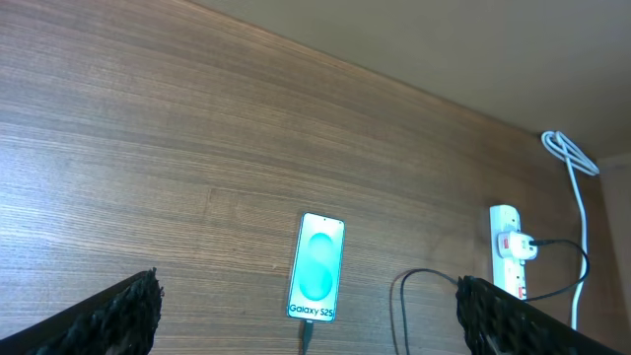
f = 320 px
distance from fingertips to the phone:
14.7 in
